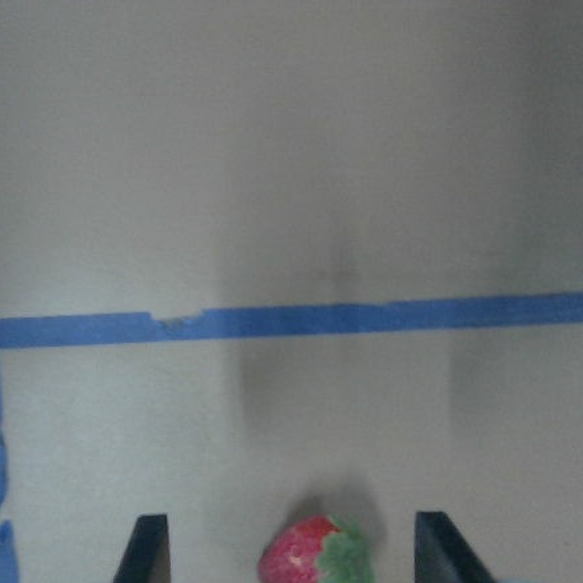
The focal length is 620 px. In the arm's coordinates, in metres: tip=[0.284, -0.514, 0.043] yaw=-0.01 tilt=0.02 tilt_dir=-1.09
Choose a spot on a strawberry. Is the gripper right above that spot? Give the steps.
Strawberry: at (316, 567)
Spot straight below the gripper: (279, 477)
Offset right in the picture ~ 0.009 m
Offset up in the picture ~ -0.018 m
Picture right, in the arm's axes = (cos(yaw), sin(yaw)) = (cos(-0.01), sin(-0.01)) = (1.000, -0.010)
Picture up, in the arm's axes = (-sin(yaw), cos(yaw)) = (0.010, 1.000)
Move = offset right * picture right + offset up * picture up = 0.009 * (1.000, -0.010) + (-0.018) * (0.010, 1.000) = (0.009, -0.018) m
New position = tip + move = (0.284, -0.514) + (0.009, -0.018) = (0.293, -0.532) m
Distance to move = sqrt(0.009**2 + (-0.018)**2) = 0.02012 m
Lined up (within 0.02 m)? 0.02012 >= 0.02, so no
